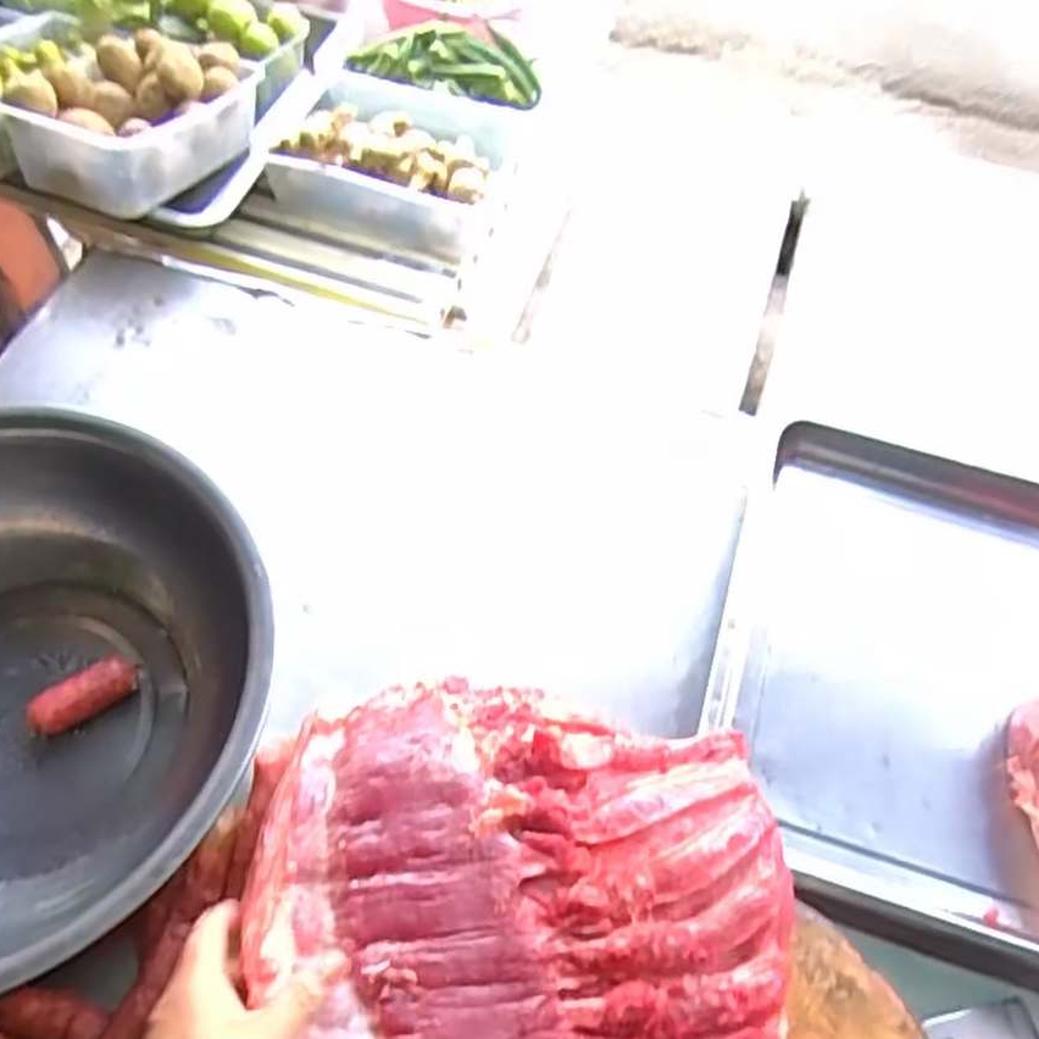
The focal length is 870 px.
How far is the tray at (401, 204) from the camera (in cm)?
92.4
